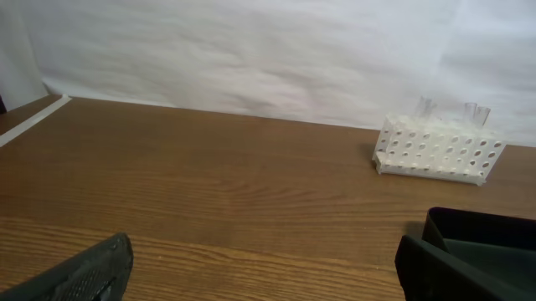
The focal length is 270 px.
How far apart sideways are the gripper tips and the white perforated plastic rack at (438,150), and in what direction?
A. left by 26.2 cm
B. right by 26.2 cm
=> B
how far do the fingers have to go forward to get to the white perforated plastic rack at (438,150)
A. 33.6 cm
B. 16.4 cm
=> A
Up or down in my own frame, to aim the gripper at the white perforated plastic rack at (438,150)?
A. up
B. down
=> B
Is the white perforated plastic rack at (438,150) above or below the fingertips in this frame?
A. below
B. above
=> B
